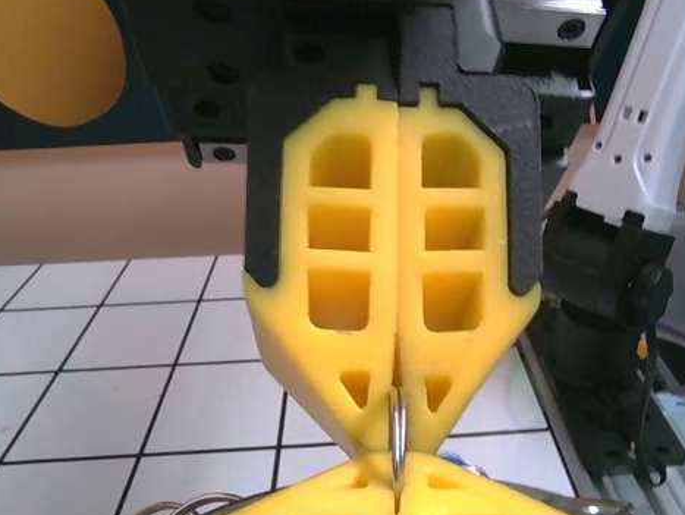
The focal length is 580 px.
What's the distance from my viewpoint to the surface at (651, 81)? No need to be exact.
The surface at (651, 81) sits about 35 centimeters away.
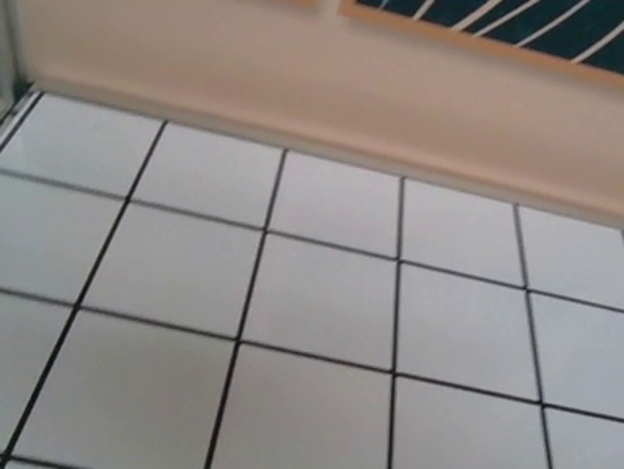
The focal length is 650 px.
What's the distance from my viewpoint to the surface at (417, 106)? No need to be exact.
The surface at (417, 106) sits about 55 centimeters away.
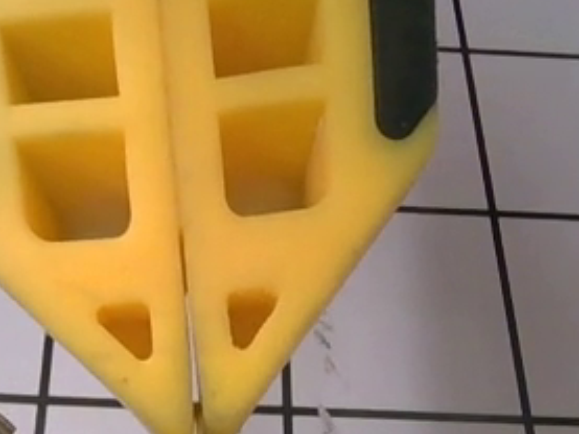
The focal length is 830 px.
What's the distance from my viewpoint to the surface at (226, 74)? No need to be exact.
The surface at (226, 74) sits about 9 centimeters away.
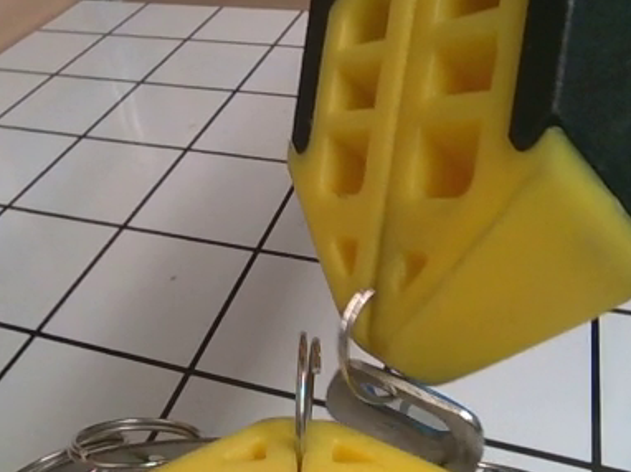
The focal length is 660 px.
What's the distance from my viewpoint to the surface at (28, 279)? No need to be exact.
The surface at (28, 279) sits about 41 centimeters away.
